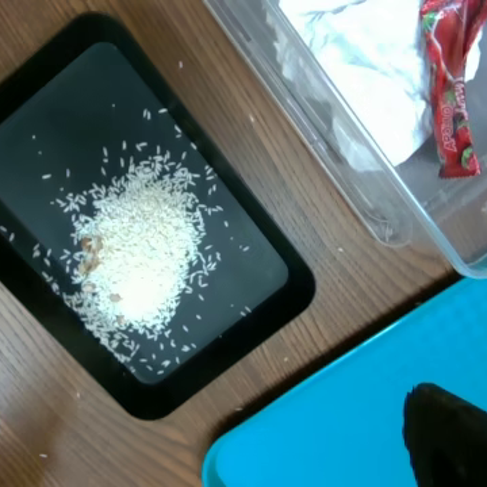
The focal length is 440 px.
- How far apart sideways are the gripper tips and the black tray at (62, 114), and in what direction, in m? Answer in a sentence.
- With respect to the gripper tips, the lateral displacement of the black tray at (62, 114) is 0.106 m to the left.
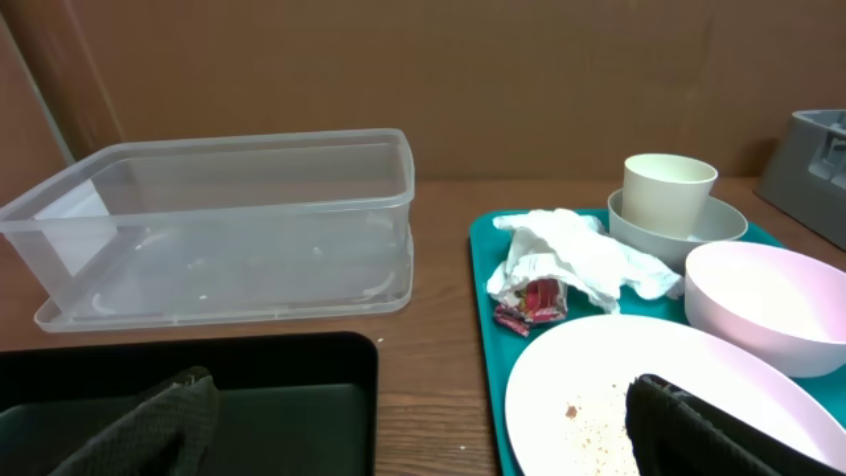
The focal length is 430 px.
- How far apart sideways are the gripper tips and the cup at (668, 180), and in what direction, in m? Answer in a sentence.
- With respect to the gripper tips, the lateral displacement of the cup at (668, 180) is 0.214 m to the right.
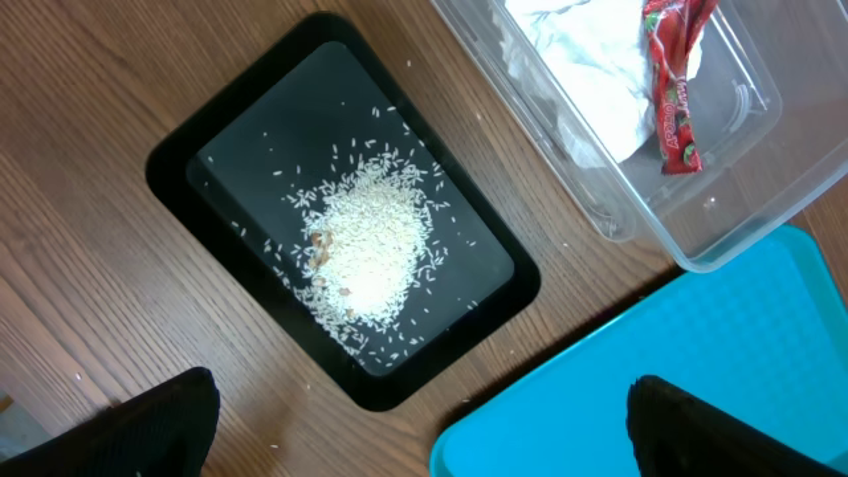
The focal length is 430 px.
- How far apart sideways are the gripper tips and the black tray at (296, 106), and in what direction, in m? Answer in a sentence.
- With respect to the gripper tips, the lateral displacement of the black tray at (296, 106) is 0.104 m to the left.
